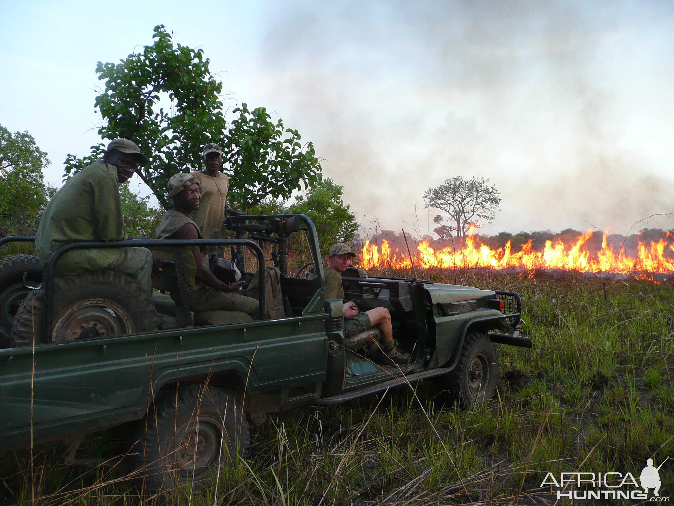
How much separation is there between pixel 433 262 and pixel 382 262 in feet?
4.04

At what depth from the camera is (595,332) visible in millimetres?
6688

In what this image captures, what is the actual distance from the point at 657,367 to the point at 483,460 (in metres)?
3.36

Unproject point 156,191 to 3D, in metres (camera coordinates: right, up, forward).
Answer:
(-2.50, 0.85, 6.27)

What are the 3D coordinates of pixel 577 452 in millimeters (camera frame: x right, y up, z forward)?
(1995, -1658, 3756)

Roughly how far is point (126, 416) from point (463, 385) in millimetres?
3240

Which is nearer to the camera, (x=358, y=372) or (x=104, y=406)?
(x=104, y=406)

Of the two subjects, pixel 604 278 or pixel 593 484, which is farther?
pixel 604 278

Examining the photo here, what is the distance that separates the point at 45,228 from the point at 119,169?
2.21 ft

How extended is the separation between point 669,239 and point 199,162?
15.9 m

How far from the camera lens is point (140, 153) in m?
3.40

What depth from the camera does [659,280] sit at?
35.4 ft

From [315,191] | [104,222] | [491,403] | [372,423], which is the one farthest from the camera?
[315,191]

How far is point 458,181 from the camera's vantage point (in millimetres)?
34844

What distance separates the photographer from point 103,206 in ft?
10.0

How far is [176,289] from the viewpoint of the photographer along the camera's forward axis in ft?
11.5

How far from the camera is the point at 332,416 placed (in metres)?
4.36

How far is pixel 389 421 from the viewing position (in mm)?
4012

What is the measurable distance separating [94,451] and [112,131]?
4.23 metres

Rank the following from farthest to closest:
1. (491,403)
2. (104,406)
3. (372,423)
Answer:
1. (491,403)
2. (372,423)
3. (104,406)

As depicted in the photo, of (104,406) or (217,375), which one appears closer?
(104,406)

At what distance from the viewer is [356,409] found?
443 centimetres

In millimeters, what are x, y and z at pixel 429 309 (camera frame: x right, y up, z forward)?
(936, -576, 4582)
